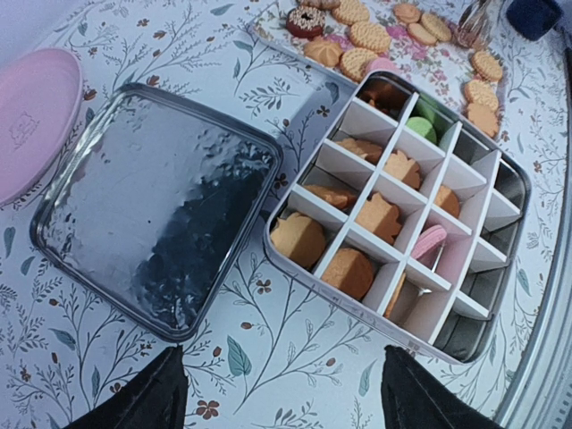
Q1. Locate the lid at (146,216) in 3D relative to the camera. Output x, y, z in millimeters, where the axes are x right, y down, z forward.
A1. (-112, 5, 232)

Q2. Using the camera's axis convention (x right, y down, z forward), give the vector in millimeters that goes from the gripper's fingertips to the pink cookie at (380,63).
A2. (96, -198, 175)

